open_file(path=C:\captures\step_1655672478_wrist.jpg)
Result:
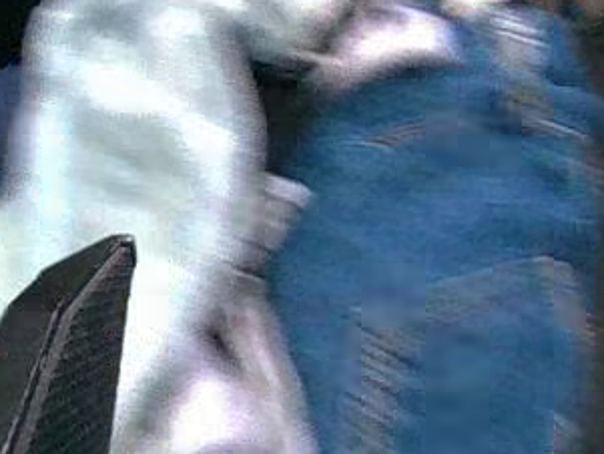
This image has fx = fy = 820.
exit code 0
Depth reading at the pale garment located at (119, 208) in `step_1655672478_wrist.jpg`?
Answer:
Somewhere near 222 mm.
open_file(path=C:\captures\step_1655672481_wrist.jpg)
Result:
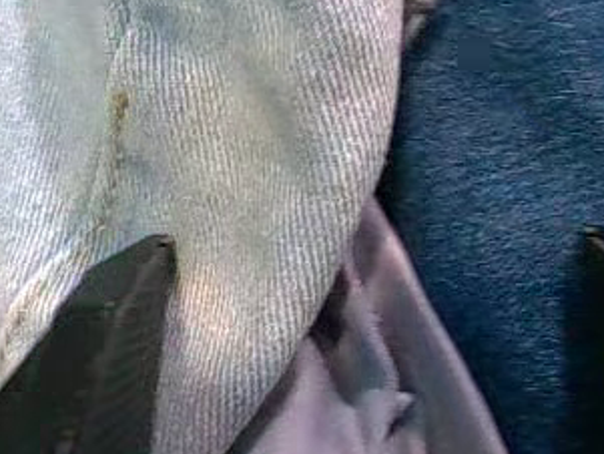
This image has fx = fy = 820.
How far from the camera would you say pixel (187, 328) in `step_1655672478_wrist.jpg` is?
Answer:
I'd estimate 209 mm.
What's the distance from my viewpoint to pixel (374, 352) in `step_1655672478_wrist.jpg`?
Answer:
Looks like 217 mm.
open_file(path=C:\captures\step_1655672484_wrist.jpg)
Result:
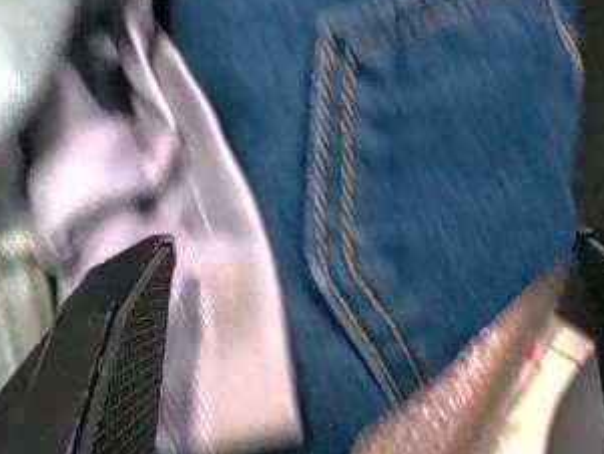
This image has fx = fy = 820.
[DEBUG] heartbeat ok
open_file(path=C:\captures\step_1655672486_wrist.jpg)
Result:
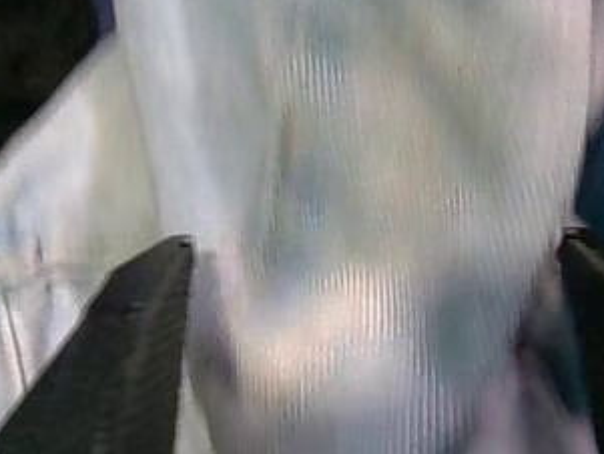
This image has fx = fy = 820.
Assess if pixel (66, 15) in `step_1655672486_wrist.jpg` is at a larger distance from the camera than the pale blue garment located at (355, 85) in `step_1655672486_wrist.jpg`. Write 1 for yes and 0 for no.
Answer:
1
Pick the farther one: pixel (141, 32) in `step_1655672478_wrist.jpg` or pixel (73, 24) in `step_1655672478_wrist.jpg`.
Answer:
pixel (73, 24) in `step_1655672478_wrist.jpg`
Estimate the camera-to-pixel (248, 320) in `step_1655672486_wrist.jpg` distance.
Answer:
Approximately 111 mm.
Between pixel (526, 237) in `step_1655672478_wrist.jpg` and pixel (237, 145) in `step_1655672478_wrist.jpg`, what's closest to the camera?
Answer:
That would be pixel (237, 145) in `step_1655672478_wrist.jpg`.
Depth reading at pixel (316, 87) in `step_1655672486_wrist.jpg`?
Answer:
Estimated at 104 mm.
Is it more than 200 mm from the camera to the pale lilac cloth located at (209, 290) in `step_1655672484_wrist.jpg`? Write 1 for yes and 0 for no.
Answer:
0
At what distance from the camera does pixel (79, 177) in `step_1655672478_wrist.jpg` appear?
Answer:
It's about 242 mm away.
